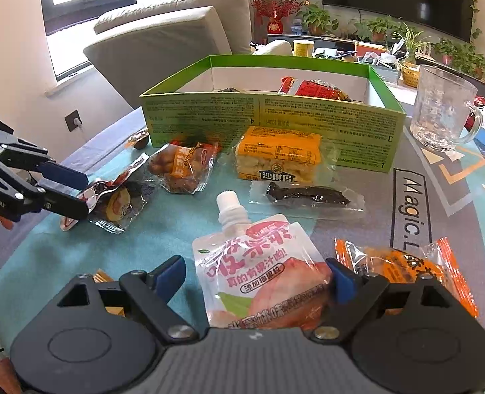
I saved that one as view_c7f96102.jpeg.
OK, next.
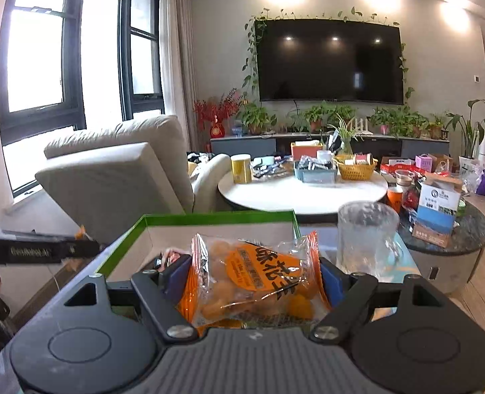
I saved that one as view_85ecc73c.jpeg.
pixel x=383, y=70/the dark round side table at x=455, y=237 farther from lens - pixel x=383, y=70
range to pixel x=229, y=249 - 12.9 cm
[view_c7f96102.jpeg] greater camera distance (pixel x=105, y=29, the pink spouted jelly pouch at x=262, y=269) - pixel x=105, y=29
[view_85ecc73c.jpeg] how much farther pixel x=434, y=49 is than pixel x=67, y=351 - 175.6 cm
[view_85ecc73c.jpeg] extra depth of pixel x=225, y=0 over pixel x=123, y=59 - 43.9 cm
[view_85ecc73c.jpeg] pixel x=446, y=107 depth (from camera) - 200.7 cm
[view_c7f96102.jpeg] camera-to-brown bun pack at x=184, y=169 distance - 21.4 cm
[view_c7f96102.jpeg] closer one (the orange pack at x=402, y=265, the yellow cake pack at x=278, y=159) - the orange pack
